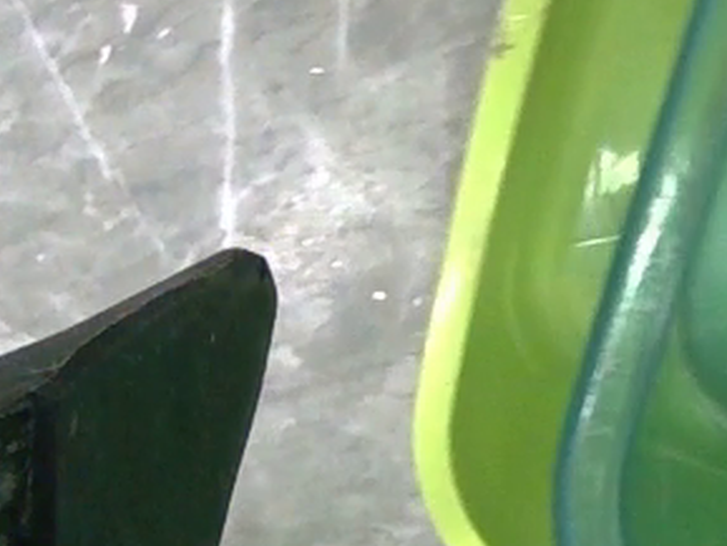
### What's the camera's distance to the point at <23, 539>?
approximately 98 mm

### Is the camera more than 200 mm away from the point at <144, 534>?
no

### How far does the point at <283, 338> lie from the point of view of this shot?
approximately 335 mm

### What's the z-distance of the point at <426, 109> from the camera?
approximately 297 mm

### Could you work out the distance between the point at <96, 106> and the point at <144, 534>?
approximately 210 mm

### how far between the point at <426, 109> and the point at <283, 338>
approximately 83 mm

